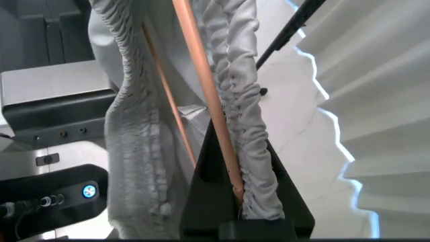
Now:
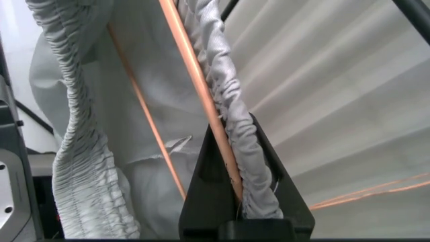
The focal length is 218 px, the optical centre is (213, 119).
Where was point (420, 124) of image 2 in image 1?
out of view
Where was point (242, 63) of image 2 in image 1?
[353, 25]
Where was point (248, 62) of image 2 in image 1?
[361, 24]
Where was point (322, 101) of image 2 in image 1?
out of view
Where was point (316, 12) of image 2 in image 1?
out of view
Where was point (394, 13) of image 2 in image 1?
out of view
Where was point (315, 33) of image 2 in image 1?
out of view
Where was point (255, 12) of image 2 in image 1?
out of view
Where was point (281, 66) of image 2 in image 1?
[417, 29]
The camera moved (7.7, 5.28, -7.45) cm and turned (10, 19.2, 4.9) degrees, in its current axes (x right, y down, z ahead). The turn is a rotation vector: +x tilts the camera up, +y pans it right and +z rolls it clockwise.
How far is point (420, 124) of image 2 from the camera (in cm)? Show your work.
Match in image 1: out of view, so can't triangulate
Depth ≈ 76.8 cm
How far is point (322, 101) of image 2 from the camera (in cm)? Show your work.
Match in image 1: out of view, so can't triangulate
Depth ≈ 103.5 cm
